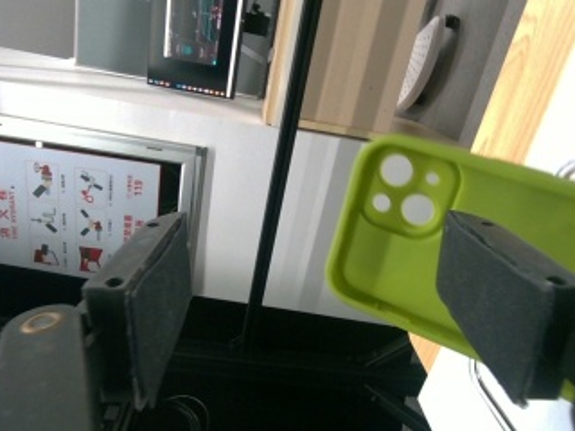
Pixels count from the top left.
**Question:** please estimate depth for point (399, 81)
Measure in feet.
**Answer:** 4.2ft

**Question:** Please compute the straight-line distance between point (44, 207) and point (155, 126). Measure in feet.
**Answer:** 1.5ft

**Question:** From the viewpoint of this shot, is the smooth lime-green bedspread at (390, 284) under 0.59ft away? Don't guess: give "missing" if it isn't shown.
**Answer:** missing

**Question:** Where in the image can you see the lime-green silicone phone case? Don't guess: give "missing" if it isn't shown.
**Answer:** (547, 218)

